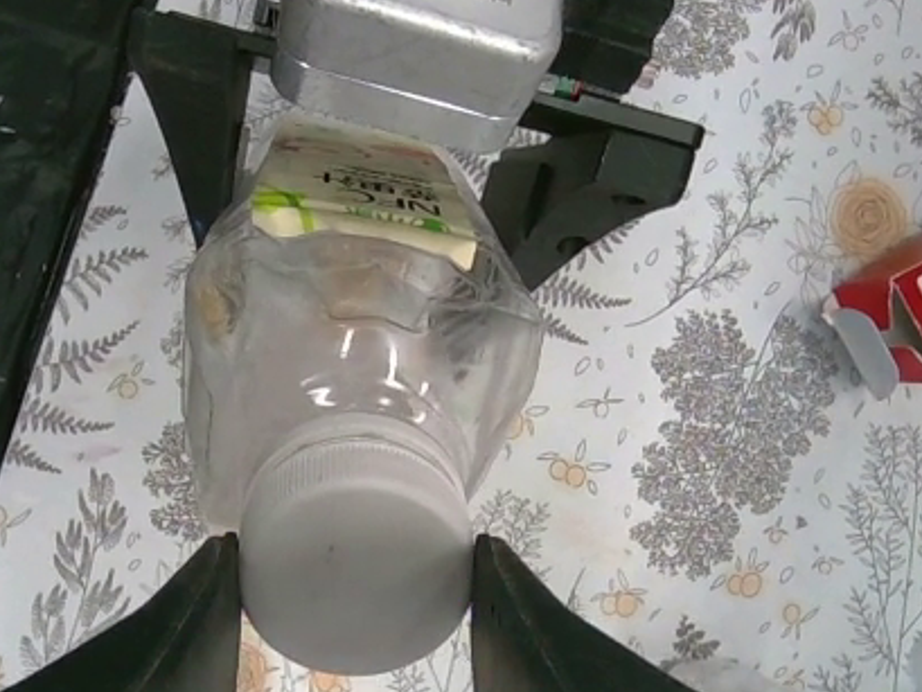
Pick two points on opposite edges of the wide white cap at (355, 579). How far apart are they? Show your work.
Real size ≈ 4.1 cm
Opposite edges: (355, 436), (355, 672)
Size in the image = 672 - 436 = 236 px
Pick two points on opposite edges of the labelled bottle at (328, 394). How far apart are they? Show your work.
Real size ≈ 7.3 cm
Opposite edges: (189, 353), (500, 445)
Size in the image = √((500 - 189)² + (445 - 353)²) = 324 px
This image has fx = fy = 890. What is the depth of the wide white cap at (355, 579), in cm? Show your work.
Depth = focal length · real size / size in the image = 890 · 4.1 / 236 = 15.5 cm
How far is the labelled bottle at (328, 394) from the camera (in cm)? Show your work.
Depth = focal length · real size / size in the image = 890 · 7.3 / 324 = 20.1 cm
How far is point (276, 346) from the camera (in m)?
0.190
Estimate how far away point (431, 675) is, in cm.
37.6
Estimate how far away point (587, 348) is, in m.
0.389
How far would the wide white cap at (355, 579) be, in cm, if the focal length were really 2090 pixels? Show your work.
Depth = focal length · real size / size in the image = 2090 · 4.1 / 236 = 36.3 cm
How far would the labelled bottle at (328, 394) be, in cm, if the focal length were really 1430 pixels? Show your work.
Depth = focal length · real size / size in the image = 1430 · 7.3 / 324 = 32.2 cm
